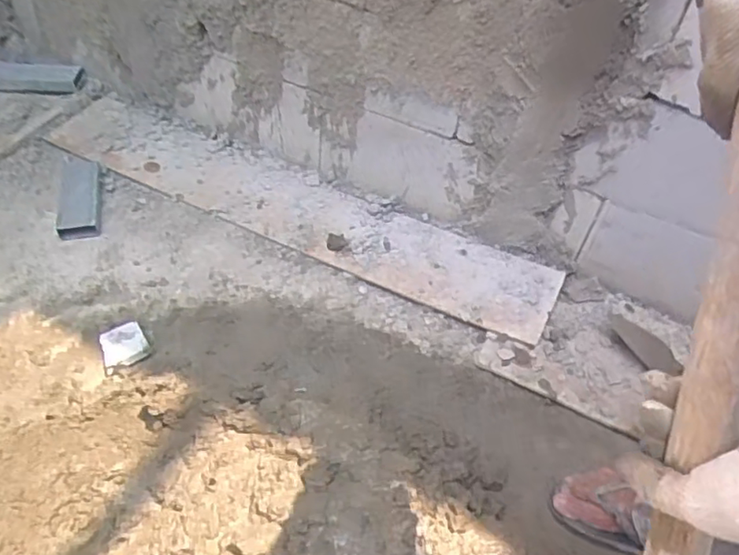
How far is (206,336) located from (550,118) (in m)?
0.702

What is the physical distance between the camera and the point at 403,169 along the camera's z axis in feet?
4.197

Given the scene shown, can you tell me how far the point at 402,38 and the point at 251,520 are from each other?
81.7 cm

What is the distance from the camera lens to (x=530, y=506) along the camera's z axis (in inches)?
37.25

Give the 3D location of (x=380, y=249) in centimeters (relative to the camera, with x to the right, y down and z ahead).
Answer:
(2.3, -5.7, 126.3)

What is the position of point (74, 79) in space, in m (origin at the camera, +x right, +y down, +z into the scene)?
(-0.695, -0.467, 1.457)

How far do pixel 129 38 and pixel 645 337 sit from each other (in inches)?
48.59

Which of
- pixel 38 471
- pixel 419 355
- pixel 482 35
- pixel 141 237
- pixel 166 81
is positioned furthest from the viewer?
pixel 166 81

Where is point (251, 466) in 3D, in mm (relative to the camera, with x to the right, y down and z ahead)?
(-173, 277, 909)

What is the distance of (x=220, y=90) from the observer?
4.389ft

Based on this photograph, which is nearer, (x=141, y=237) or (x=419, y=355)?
(x=419, y=355)

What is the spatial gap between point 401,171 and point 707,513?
38.84 inches

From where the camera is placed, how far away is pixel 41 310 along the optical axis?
1109 mm

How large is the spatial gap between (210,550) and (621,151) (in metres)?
0.883

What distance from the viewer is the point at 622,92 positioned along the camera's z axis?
0.981 metres

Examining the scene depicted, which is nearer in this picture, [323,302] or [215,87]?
[323,302]

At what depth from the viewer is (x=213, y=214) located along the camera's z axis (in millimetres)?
1282

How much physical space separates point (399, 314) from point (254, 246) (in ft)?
1.053

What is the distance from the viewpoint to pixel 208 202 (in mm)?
1309

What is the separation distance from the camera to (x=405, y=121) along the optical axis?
1208mm

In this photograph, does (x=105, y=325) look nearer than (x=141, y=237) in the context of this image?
Yes

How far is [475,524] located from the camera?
81.6cm

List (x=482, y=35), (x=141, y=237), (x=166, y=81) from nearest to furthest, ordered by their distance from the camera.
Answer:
(x=482, y=35) → (x=141, y=237) → (x=166, y=81)
